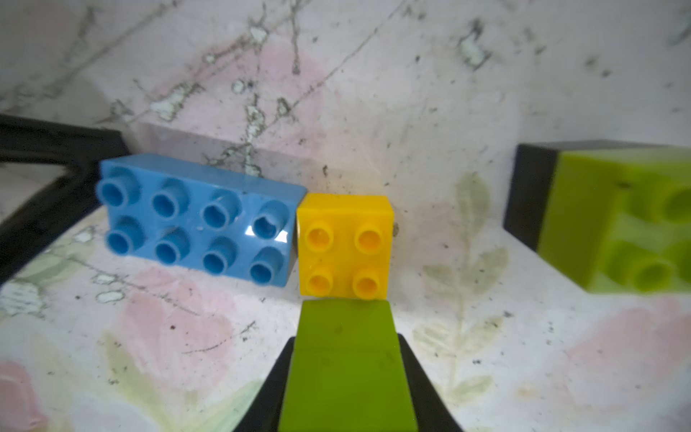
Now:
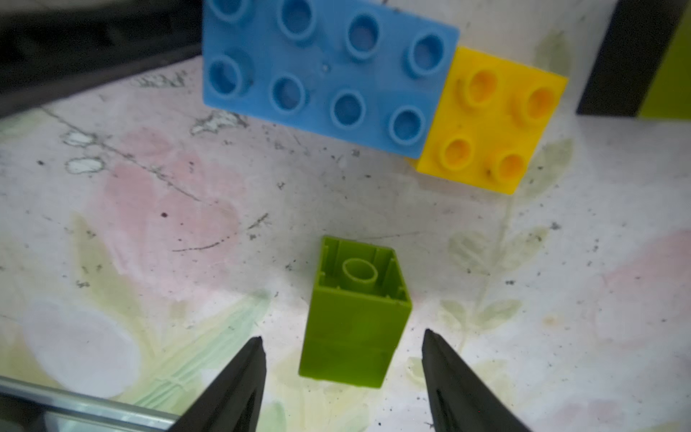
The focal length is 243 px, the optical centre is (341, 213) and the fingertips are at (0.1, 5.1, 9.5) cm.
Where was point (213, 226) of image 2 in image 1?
[212, 333]
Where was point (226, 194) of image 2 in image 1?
[220, 309]
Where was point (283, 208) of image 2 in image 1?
[266, 317]
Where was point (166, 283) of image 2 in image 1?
[179, 377]
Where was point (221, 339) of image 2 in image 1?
[229, 419]
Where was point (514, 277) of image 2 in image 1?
[479, 357]
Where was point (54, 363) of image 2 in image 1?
out of view
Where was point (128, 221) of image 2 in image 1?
[145, 333]
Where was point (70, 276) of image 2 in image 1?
[103, 376]
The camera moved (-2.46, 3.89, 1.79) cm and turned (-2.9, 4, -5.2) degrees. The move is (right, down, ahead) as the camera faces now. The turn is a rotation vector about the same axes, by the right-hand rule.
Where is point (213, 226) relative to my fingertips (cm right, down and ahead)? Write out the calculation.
Match in image 1: (212, 333)
Lens distortion: small, but non-square pixels can throw off triangulation
Depth by eye ≈ 10.3 cm
Right of the camera = (x − centre x) × depth ÷ focal length = (213 − 341) × 10.3 ÷ 243 = -5.4 cm
Down from the camera = (y − centre y) × depth ÷ focal length = (226 − 213) × 10.3 ÷ 243 = 0.6 cm
Offset = (right, down, depth) − fingertips = (-5.4, 0.6, 10.3) − (0.1, 5.1, 9.5) = (-5.5, -4.5, 0.8) cm
If I closed now, would that point be between the fingertips? no
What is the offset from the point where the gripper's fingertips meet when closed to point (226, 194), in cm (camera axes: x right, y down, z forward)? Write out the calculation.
Match in image 1: (220, 309)
Lens distortion: small, but non-square pixels can throw off triangulation
Depth by eye ≈ 9.8 cm
Right of the camera = (x − centre x) × depth ÷ focal length = (226 − 341) × 9.8 ÷ 243 = -4.6 cm
Down from the camera = (y − centre y) × depth ÷ focal length = (194 − 213) × 9.8 ÷ 243 = -0.8 cm
Offset = (right, down, depth) − fingertips = (-4.6, -0.8, 9.8) − (0.1, 5.1, 9.5) = (-4.7, -5.9, 0.3) cm
If I closed now, would that point be between the fingertips? no
